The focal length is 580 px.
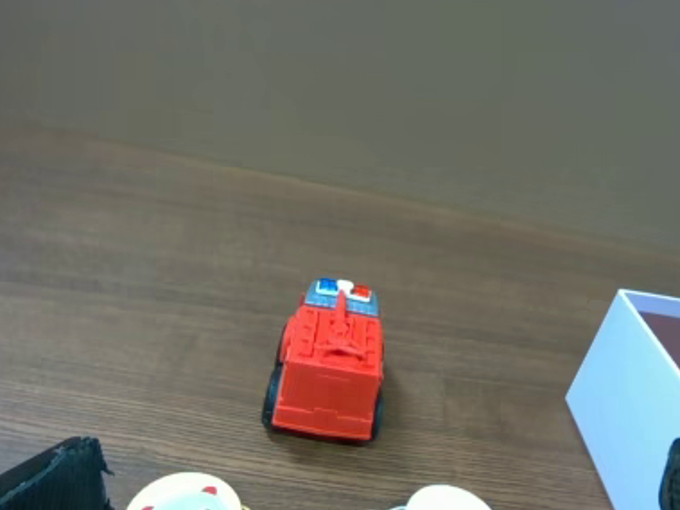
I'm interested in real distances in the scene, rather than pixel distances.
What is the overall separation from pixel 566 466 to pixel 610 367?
64 mm

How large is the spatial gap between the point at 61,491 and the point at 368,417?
0.215m

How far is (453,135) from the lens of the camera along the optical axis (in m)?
0.592

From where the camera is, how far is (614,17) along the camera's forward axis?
522 mm

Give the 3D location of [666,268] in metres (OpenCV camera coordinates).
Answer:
(0.350, 0.014, 0.596)

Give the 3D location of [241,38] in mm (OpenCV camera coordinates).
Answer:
(-92, -205, 562)

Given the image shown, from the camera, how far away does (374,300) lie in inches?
13.00

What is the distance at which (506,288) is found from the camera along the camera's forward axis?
50.4cm

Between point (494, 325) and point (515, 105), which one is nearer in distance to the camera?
point (494, 325)

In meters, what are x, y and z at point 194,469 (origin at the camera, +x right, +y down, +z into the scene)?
(-0.072, 0.107, 0.295)

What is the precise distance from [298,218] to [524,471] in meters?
0.312

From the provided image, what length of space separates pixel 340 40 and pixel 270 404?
37.5 centimetres

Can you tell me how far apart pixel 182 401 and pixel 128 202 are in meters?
0.250

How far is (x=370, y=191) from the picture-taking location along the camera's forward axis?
63.0 cm

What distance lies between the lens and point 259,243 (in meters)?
0.500

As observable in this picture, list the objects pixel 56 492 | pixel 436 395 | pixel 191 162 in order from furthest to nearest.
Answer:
1. pixel 191 162
2. pixel 436 395
3. pixel 56 492

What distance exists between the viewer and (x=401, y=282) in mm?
481

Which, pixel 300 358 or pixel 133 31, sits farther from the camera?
pixel 133 31

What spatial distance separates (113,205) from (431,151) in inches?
12.13

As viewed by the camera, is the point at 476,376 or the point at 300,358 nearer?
the point at 300,358

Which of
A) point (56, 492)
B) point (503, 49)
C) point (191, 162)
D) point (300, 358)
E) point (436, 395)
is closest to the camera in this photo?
point (56, 492)

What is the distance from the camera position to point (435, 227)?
0.586 metres

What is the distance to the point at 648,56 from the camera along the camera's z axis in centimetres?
53.7
